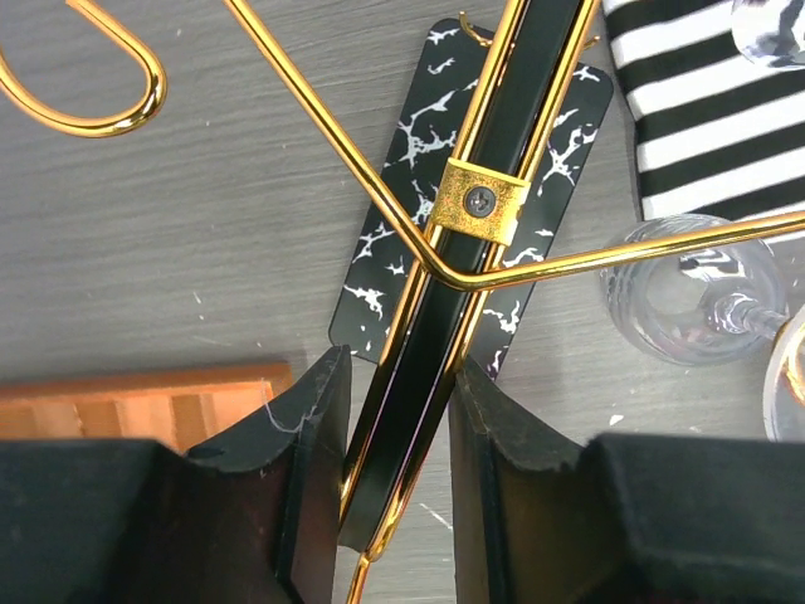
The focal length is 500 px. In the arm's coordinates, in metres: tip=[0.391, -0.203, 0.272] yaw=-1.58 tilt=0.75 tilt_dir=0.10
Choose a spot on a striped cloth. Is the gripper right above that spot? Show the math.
Striped cloth: pixel (720, 118)
Where the gripper would land: (395, 360)
Gap right in the picture ≈ 0.208 m
Gap up in the picture ≈ 0.125 m
Picture right, in the arm's axes = (cos(yaw), sin(yaw)) = (cos(-1.58), sin(-1.58)) = (-0.009, -1.000)
Picture up, in the arm's axes = (-sin(yaw), cos(yaw)) = (1.000, -0.009)
Move = gap right × picture right + gap up × picture up = 0.208 × (-0.009, -1.000) + 0.125 × (1.000, -0.009) = (0.123, -0.209) m
New position = tip + move = (0.391, -0.203) + (0.123, -0.209) = (0.514, -0.412) m
Distance to move = √(0.123² + (-0.209)²) = 0.243 m
Lined up (within 0.02 m)? 0.243 ≥ 0.02, so no
